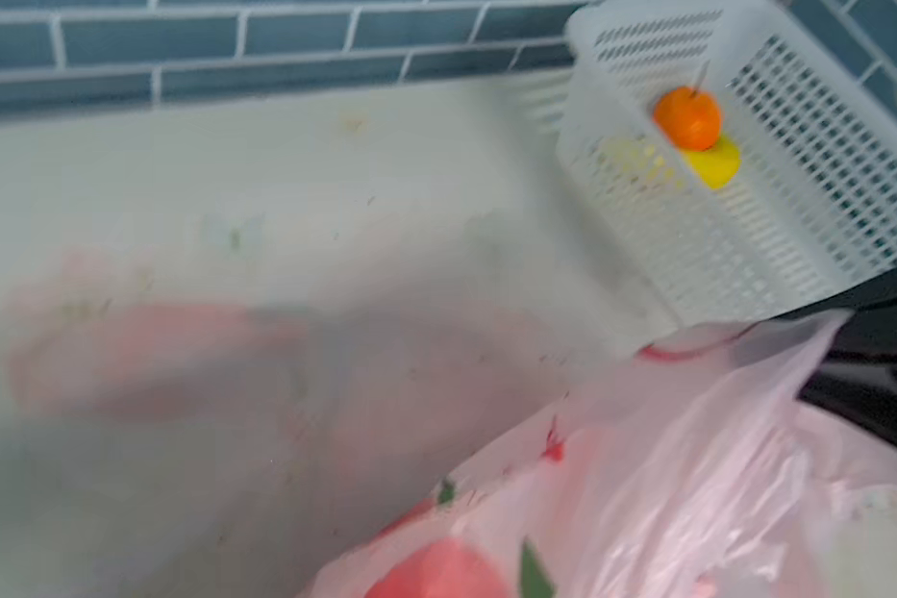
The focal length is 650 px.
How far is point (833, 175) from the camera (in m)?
0.56
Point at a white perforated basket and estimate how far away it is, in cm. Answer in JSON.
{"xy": [837, 202], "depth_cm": 56.7}
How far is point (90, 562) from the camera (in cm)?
32.3
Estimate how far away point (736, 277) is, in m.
0.45
